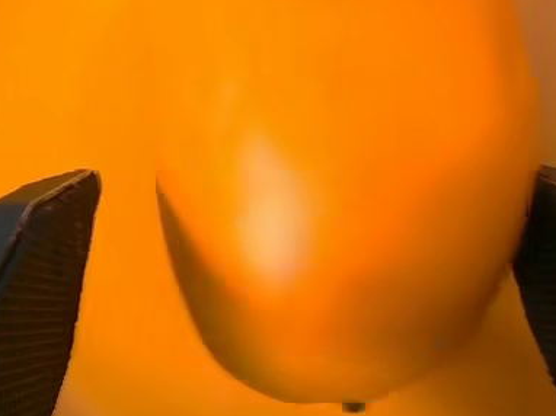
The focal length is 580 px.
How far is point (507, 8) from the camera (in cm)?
7.8
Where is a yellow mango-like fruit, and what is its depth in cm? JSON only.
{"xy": [344, 96], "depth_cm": 6.9}
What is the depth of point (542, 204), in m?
0.081
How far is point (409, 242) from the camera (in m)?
0.070
